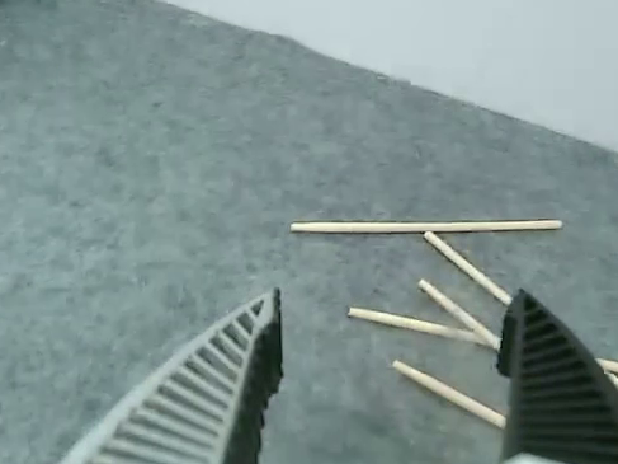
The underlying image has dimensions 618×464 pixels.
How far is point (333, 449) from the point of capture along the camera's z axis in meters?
0.27

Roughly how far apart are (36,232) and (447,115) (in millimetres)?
330

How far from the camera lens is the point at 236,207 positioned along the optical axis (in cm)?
34.7

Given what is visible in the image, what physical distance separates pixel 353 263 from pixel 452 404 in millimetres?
96

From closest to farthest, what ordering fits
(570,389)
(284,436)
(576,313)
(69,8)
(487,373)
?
(570,389) → (284,436) → (487,373) → (576,313) → (69,8)

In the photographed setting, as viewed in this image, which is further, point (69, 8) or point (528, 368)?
point (69, 8)

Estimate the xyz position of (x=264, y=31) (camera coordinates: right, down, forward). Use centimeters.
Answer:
(-3.9, -17.4, 49.5)

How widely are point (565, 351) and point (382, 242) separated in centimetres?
25.5

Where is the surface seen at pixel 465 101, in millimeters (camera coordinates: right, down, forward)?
(135, -113, 488)

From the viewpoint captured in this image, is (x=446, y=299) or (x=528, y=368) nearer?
(x=528, y=368)

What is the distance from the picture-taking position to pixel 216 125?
1.284ft

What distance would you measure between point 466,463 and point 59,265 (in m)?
0.22

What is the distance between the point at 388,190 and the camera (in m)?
0.40

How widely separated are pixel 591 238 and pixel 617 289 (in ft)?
0.15

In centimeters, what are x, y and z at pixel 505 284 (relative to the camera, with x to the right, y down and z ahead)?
(12.6, 3.3, 36.6)

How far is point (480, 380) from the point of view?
31.3 cm

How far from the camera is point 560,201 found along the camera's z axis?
17.48 inches

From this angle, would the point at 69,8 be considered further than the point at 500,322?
Yes

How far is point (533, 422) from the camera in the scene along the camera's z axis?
0.296ft

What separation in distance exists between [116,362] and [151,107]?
187mm

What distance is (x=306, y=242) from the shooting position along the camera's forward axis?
0.34 m

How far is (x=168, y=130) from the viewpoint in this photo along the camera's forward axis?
1.230ft

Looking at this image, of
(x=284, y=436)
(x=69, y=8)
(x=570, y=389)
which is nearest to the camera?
(x=570, y=389)
